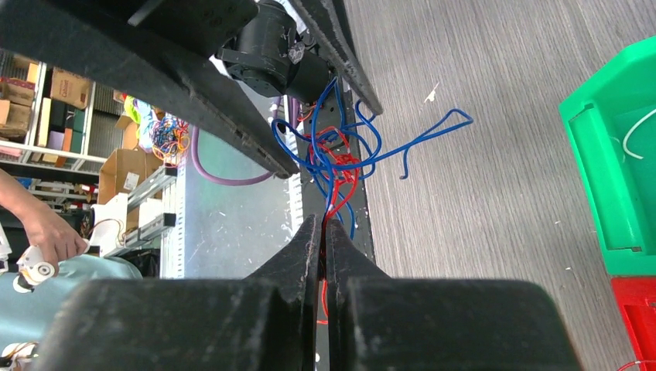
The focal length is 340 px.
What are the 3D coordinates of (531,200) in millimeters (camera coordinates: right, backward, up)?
(164, -270, -11)

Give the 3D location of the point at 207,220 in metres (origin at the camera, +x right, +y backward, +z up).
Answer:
(-0.230, -0.628, -0.064)

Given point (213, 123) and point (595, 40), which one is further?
point (595, 40)

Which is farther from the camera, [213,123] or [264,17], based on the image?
[264,17]

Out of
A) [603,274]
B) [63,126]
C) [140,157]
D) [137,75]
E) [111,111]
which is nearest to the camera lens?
[137,75]

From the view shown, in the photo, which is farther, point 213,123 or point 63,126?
point 63,126

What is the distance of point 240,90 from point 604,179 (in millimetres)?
226

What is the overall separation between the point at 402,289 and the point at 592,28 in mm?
326

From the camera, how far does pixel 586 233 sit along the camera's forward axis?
0.243 meters

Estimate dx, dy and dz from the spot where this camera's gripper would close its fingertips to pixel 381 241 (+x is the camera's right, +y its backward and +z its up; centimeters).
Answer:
(5.9, -21.4, -4.3)

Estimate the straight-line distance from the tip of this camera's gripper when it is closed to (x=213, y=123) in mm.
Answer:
63

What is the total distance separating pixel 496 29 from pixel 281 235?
352mm

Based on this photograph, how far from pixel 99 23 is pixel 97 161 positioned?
147.16 inches

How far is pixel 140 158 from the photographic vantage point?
7.932 feet

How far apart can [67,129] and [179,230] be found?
3191 mm

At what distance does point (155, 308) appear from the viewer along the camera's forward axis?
0.107 feet

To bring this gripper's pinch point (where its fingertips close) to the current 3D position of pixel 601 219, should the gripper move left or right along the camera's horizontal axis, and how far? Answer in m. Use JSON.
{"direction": "right", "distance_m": 0.176}

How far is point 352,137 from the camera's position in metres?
0.411

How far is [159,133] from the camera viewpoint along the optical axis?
71.8 centimetres

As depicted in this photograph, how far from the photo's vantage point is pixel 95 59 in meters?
0.108

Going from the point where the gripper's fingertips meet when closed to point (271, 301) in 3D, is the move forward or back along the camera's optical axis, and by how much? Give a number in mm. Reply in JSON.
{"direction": "back", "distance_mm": 110}

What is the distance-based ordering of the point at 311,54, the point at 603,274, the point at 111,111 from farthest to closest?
1. the point at 111,111
2. the point at 311,54
3. the point at 603,274

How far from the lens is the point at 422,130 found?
13.67 inches

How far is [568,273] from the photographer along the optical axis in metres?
0.247

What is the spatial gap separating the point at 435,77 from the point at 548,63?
0.102m

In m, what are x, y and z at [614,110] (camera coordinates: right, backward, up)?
(0.196, -0.228, 0.052)

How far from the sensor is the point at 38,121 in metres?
2.881
